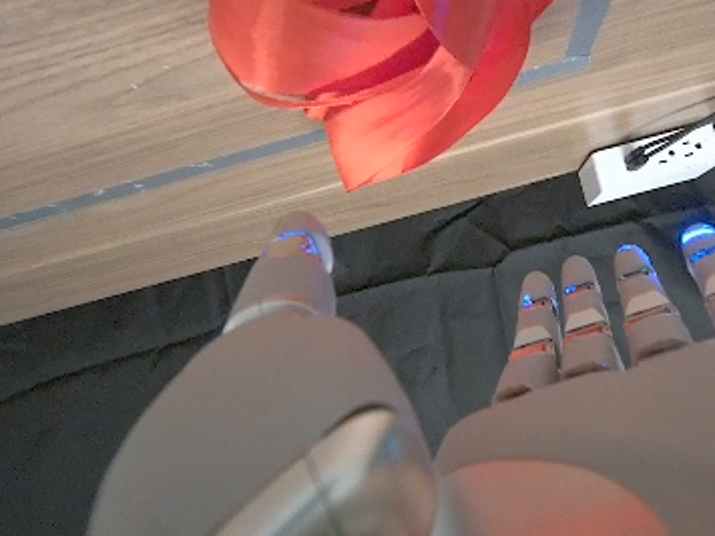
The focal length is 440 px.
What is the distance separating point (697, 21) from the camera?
241mm

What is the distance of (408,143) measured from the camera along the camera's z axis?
237 mm

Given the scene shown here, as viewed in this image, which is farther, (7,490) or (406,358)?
(7,490)

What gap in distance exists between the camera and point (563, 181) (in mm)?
593

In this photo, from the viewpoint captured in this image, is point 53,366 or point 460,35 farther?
point 53,366

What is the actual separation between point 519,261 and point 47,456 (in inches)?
30.29

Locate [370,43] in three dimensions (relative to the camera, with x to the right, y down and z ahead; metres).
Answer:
(0.006, -0.078, 0.170)

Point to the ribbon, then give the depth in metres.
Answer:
(390, 27), 0.166 metres

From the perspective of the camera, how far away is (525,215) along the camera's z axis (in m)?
0.61

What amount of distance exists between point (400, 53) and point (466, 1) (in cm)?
3.1

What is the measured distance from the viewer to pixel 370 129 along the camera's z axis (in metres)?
0.23

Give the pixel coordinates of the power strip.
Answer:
(657, 159)

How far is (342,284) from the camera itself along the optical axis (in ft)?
2.23

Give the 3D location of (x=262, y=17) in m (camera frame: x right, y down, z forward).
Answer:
(-0.029, -0.076, 0.156)

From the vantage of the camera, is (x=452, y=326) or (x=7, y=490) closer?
(x=452, y=326)

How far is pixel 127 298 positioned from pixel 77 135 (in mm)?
531

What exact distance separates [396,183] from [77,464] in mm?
675

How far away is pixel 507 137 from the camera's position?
0.37 meters

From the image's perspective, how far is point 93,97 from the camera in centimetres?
24.9
